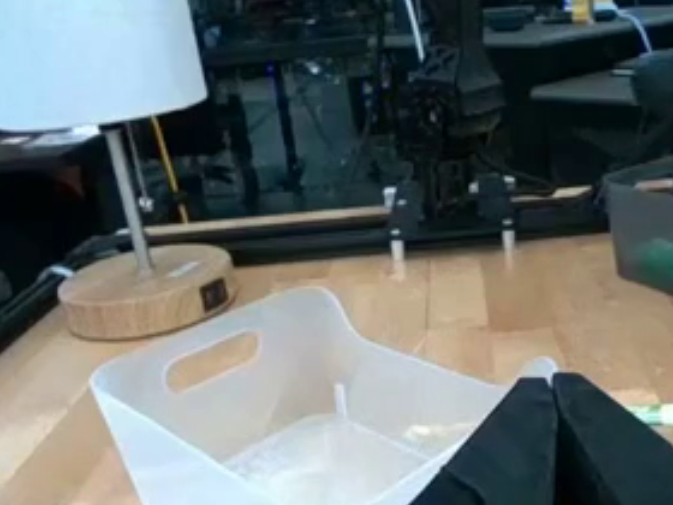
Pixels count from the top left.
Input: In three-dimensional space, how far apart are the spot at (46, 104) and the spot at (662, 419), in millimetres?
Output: 462 mm
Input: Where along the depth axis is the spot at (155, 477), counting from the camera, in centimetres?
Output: 37.2 cm
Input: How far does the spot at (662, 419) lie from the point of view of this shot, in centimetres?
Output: 39.1 cm
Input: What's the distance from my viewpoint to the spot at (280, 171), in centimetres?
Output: 341.3 cm
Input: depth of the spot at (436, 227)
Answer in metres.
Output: 0.754 m
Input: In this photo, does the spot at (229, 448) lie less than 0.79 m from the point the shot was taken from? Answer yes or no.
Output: Yes
